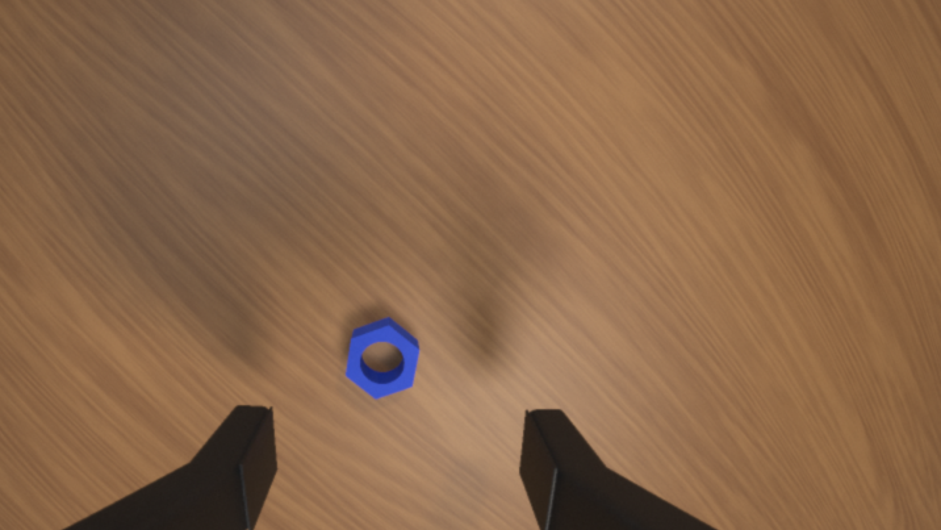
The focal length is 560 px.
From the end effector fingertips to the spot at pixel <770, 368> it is 139 mm.
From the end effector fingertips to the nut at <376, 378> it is 31 mm.
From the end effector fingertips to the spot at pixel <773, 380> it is 141 mm.
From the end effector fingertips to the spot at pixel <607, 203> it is 92 mm.
